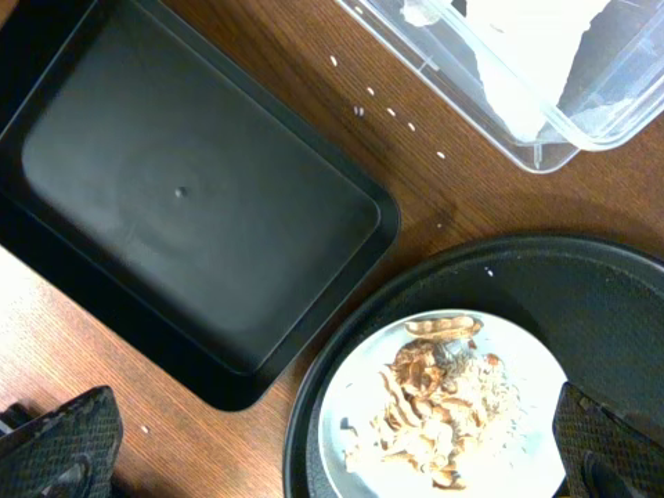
1. The gripper must shift which way to line up with the black tray at (114, 152), left or right?
Left
2. Tell me the distance from the viewpoint to the black tray at (114, 152). Give it in mm.
323 mm
